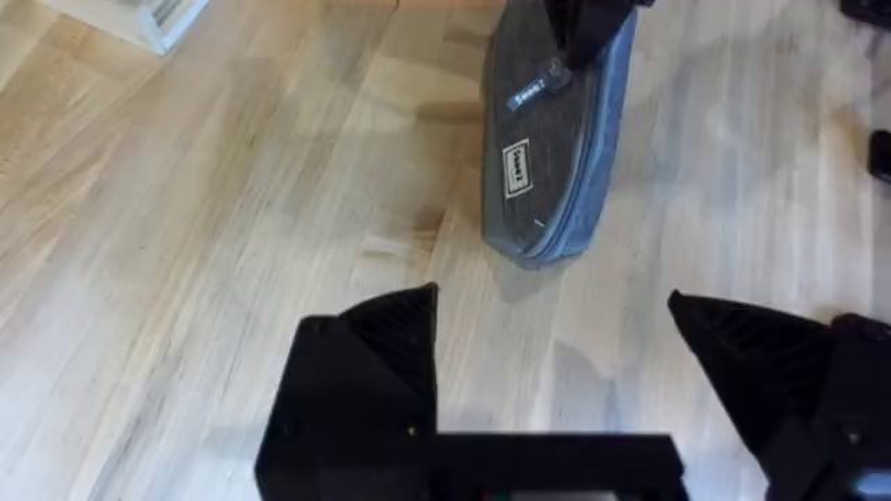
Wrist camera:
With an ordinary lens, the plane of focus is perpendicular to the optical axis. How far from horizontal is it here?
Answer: 19°.
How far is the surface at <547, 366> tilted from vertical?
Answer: 90°.
